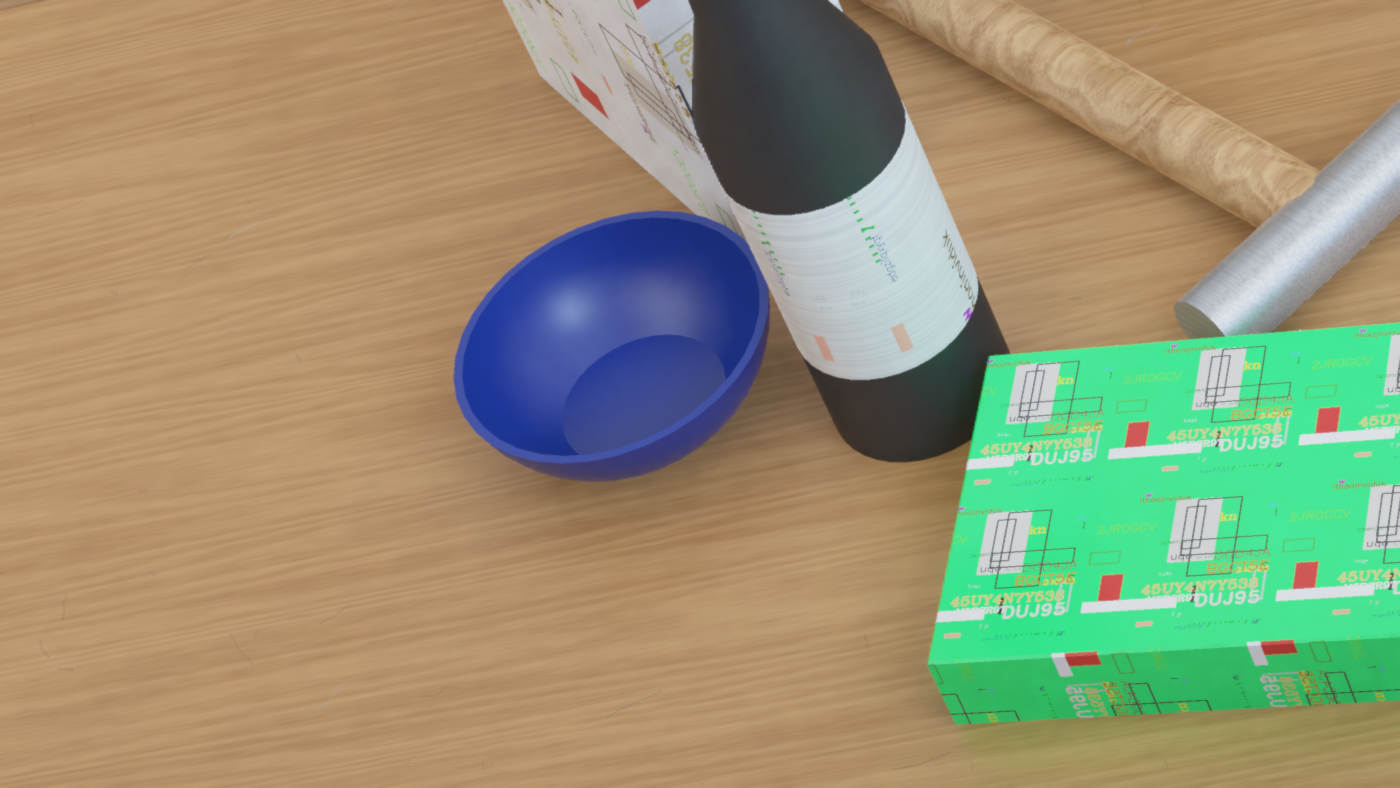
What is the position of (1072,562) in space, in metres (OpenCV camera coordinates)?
(0.110, 0.050, 1.525)

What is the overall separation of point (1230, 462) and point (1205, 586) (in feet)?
0.154

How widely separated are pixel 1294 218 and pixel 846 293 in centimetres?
14.5

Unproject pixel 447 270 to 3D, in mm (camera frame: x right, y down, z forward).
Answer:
(-85, -42, 1747)

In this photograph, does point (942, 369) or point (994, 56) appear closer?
point (942, 369)

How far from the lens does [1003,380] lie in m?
1.584

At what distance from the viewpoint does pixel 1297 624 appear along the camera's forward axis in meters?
1.481

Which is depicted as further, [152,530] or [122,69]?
[122,69]

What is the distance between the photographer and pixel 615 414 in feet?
5.474

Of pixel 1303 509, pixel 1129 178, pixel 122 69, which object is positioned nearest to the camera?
pixel 1303 509

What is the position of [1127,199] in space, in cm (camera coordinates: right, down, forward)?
(13.7, -6.2, 166.2)

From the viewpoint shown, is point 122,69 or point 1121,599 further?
point 122,69

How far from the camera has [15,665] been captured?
66.50 inches

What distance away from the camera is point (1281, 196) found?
5.269ft

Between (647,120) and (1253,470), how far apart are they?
0.894 feet

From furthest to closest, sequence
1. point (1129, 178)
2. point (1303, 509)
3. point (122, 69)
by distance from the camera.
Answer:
point (122, 69), point (1129, 178), point (1303, 509)

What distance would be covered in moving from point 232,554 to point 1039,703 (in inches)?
12.03

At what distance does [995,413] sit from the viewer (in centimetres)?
157.5

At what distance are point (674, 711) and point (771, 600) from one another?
48 millimetres

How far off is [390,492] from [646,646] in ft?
0.416

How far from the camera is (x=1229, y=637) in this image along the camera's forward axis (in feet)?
4.876

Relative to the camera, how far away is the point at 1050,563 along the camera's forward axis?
5.012 feet

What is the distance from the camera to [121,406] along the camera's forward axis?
5.761 feet
